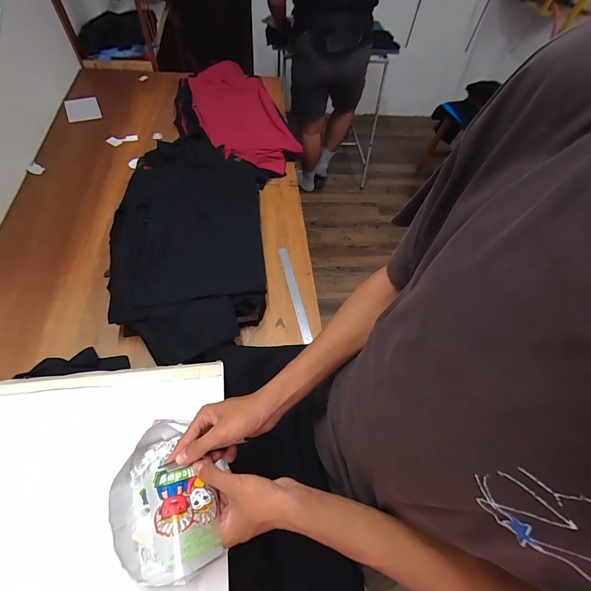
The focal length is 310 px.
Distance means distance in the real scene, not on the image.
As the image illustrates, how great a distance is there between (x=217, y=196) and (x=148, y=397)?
608 mm

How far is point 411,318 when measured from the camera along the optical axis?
30.2 cm

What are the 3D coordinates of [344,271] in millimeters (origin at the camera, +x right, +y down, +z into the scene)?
(299, -144, 1903)

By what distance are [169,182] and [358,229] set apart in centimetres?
144.9

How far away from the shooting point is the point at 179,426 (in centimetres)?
49.0

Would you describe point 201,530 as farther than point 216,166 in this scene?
No

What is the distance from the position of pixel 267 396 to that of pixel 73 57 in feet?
5.589

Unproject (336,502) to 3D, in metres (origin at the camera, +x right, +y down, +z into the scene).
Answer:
(0.048, 0.244, 0.367)

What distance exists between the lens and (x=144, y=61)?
1.334m

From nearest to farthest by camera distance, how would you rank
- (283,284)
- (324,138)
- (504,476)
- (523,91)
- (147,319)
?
(504,476) → (523,91) → (147,319) → (283,284) → (324,138)

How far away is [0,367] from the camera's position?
734mm

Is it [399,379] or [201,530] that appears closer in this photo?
[399,379]

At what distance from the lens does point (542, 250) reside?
0.201 meters

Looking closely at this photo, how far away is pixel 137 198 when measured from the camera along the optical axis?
0.880 meters

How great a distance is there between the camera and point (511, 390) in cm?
20.4

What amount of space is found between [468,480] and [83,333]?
850 millimetres

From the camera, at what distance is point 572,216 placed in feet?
0.623

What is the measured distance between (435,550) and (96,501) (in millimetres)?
483

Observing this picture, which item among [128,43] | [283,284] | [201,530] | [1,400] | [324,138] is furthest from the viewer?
[324,138]

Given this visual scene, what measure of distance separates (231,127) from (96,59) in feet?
2.580

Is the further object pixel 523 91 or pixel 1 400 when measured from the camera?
pixel 1 400

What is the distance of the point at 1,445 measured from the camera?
1.597ft

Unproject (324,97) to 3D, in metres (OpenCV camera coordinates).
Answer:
(0.173, -1.180, 1.859)
